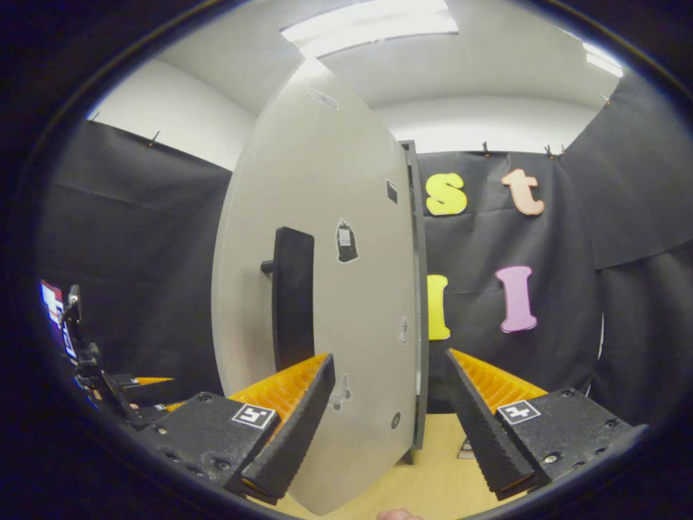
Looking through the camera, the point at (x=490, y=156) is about 88.5 centimetres away.
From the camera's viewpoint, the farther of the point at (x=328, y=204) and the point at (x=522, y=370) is the point at (x=522, y=370).
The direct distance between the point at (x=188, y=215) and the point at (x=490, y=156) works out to 152.2 centimetres.
